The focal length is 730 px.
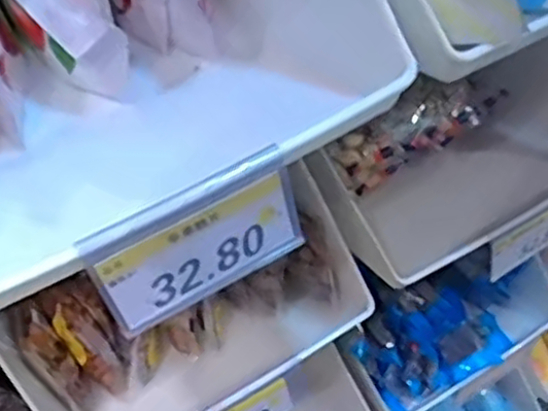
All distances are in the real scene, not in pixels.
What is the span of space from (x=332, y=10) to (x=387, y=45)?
0.132 feet

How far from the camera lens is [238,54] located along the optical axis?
421 millimetres

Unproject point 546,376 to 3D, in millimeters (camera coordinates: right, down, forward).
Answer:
(340, 212, 859)

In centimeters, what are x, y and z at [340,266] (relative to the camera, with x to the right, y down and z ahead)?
(4.5, 4.1, 47.6)

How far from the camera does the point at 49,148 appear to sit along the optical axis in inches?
14.83

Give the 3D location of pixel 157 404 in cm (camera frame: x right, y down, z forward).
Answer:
(-7.5, 13.1, 47.4)

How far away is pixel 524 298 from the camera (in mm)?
719

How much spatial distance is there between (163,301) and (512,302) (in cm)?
53.1

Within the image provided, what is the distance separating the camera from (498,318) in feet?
2.380

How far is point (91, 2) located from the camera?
349mm

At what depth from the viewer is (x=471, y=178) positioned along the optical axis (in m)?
0.598

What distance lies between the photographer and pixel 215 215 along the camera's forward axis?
0.275m

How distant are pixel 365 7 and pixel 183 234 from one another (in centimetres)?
12.0

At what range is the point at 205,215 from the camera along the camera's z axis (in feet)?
0.894

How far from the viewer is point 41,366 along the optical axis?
454mm
